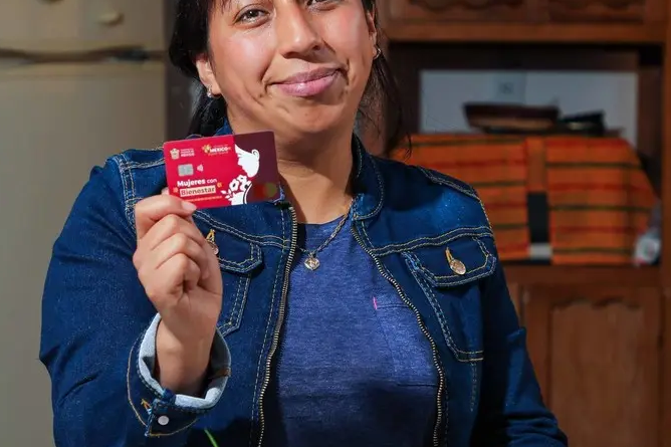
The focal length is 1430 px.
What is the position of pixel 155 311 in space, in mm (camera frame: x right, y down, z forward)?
(-192, 94, 1522)

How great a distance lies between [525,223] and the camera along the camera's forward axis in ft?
11.5

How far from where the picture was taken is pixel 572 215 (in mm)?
3507

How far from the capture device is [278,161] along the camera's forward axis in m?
1.64

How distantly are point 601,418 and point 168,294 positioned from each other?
7.92ft

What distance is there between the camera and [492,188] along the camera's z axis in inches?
137

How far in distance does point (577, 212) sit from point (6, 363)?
56.1 inches

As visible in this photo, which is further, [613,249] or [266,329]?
[613,249]

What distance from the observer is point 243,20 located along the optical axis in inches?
62.2

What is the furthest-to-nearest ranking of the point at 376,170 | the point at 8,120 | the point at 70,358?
the point at 8,120
the point at 376,170
the point at 70,358

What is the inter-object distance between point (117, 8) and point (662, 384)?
160cm

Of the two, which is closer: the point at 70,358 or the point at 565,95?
the point at 70,358

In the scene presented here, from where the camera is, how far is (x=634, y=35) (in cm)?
349

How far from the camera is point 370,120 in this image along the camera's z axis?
1.84 meters

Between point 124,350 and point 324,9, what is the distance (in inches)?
17.5

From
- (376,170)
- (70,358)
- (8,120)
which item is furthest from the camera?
(8,120)

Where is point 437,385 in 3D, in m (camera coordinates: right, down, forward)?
(0.11, 0.18, 1.58)

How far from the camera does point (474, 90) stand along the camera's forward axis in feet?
12.8

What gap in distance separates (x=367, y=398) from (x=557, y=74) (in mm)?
2502

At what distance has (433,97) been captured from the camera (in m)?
3.90

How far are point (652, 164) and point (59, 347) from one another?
99.7 inches

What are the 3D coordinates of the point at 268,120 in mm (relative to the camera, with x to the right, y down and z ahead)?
(-74, -114, 1581)

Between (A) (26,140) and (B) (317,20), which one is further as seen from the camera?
(A) (26,140)
